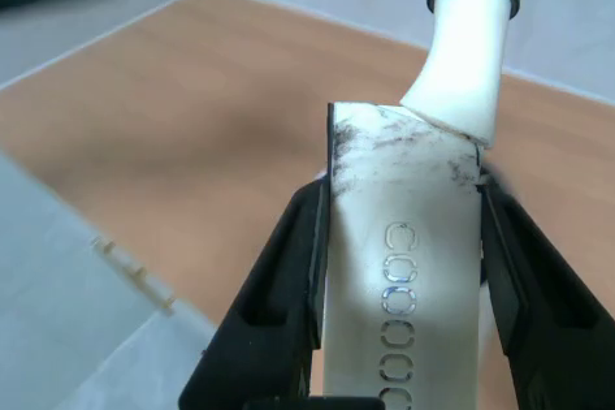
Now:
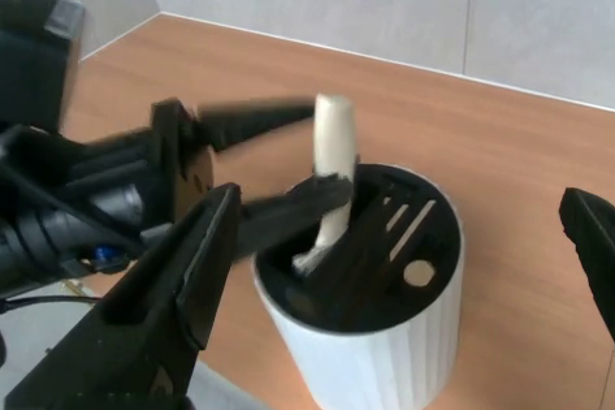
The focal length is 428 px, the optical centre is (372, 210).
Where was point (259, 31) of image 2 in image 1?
[305, 7]
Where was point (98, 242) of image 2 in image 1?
moved
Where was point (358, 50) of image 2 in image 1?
[404, 34]
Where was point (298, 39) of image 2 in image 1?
[344, 19]
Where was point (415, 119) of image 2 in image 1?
hidden
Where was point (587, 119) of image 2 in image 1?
out of view
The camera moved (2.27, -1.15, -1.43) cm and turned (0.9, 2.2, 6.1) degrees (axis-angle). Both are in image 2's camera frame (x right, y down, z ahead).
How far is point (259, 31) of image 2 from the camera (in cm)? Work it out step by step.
Same point in image 1: (305, 7)
Lens distortion: small
With the camera's turn undone = (305, 7) rotated by (-0.9, -2.2, -6.1) degrees = (268, 23)
Shift in x = 268 − 259 = 9 px, too small to triangulate
Estimated depth ≈ 91.6 cm
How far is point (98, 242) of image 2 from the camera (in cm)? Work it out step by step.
Same point in image 1: it moved, so can't triangulate
Estimated depth ≈ 22.6 cm
